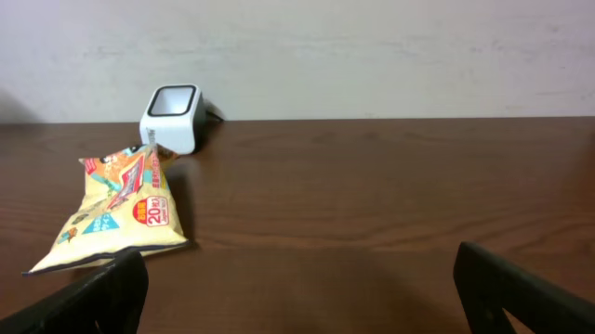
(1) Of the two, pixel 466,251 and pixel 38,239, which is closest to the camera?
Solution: Pixel 466,251.
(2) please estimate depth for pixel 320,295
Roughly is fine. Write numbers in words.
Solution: Two hundred seventy millimetres.
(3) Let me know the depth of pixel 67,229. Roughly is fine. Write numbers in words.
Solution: Two hundred ninety-three millimetres.
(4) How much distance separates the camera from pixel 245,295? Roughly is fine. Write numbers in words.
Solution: Two hundred seventy-four millimetres.
